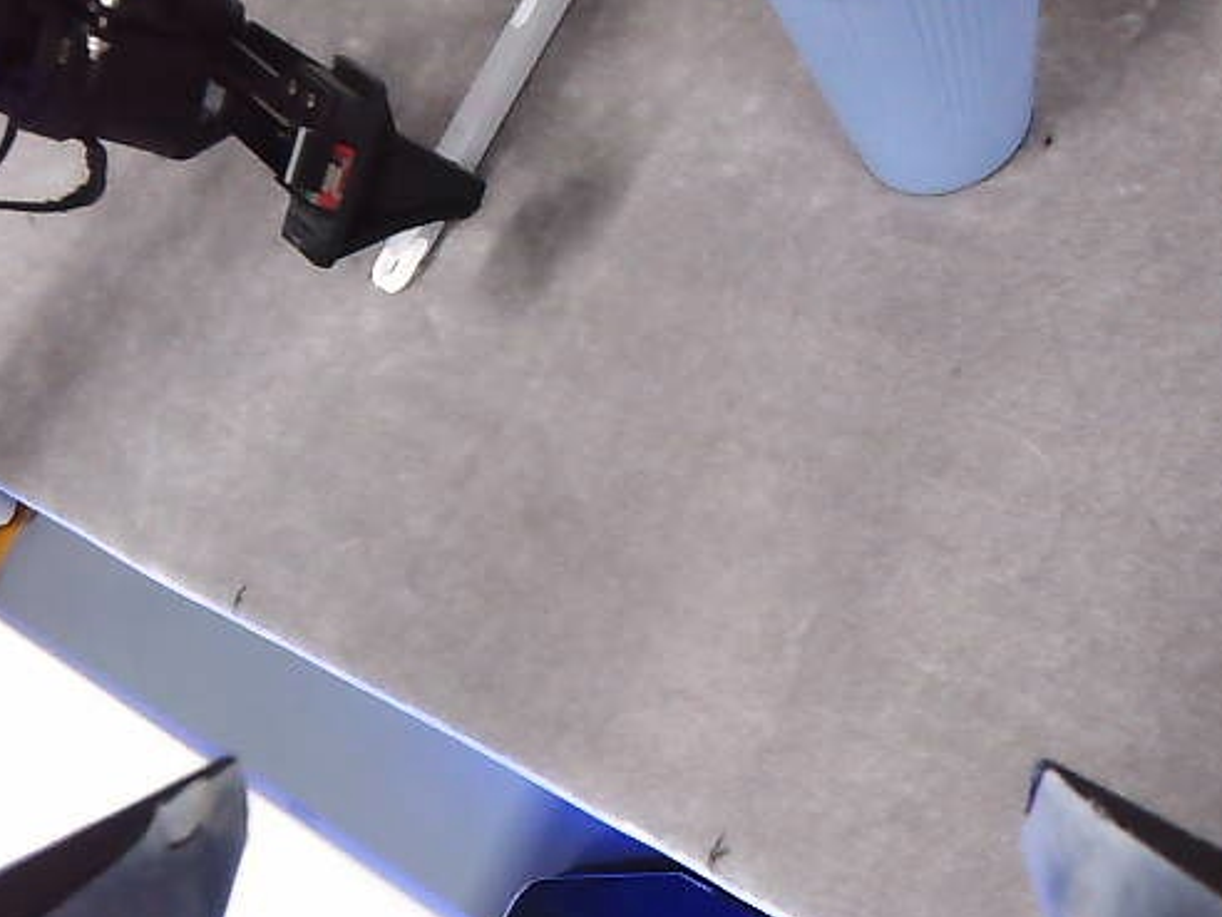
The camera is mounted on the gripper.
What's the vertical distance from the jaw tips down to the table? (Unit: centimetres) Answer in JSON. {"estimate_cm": 19.5}
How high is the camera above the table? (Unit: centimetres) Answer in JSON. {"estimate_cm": 31.9}
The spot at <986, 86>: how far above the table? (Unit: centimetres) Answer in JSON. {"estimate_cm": 5.2}
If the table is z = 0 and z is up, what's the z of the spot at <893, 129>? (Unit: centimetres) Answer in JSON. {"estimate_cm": 4.3}
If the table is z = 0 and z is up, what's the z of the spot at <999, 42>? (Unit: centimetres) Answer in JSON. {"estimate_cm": 6.8}
